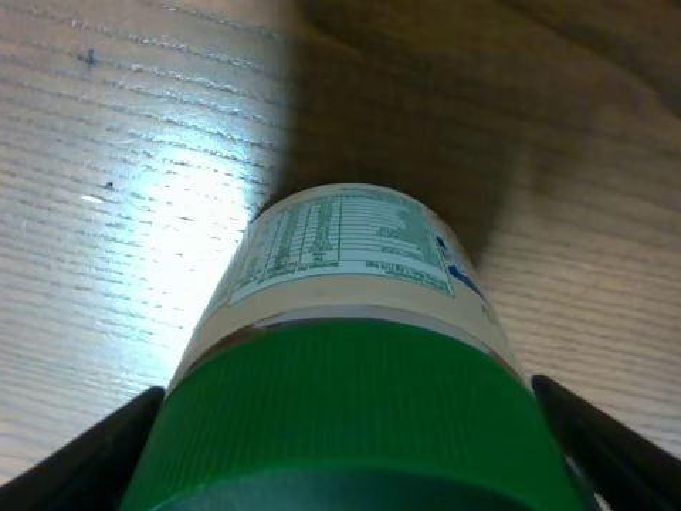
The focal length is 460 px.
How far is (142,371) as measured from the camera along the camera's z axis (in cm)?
15.0

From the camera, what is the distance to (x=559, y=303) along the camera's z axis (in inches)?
5.33

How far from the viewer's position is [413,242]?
3.61 inches

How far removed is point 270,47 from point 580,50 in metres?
0.071

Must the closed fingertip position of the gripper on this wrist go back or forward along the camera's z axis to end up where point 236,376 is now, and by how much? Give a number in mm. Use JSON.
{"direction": "back", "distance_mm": 35}

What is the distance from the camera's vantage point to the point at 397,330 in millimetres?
65

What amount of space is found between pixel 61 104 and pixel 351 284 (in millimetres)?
90

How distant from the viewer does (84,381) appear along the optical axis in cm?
15.2

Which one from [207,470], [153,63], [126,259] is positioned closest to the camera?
[207,470]

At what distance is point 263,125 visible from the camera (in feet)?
0.371

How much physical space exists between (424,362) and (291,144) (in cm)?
7.3

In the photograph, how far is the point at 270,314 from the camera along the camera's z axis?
0.225 feet

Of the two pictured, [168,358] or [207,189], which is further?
[168,358]

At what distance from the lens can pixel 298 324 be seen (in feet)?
0.214

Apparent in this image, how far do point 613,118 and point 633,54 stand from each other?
0.047 ft

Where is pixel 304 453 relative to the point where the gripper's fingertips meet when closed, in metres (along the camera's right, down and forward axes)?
(-0.003, -0.014, -0.047)

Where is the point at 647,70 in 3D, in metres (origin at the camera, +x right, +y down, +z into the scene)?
(0.071, -0.043, 0.106)

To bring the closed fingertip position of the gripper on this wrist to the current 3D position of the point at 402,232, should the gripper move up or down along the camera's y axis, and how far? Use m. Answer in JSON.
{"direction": "up", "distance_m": 0.039}

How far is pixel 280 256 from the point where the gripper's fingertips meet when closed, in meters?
0.038

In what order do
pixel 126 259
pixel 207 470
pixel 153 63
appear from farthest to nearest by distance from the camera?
pixel 126 259 → pixel 153 63 → pixel 207 470

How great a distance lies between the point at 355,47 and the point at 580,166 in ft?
0.210

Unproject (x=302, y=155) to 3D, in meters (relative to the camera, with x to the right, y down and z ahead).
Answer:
(-0.009, -0.025, 0.116)

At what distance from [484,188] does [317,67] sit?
0.170 feet

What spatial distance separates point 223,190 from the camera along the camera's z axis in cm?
12.1

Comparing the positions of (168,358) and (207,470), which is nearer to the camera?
(207,470)

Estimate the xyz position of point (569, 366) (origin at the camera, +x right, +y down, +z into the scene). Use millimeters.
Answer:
(73, 35, 146)

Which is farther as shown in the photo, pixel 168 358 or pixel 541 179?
pixel 168 358
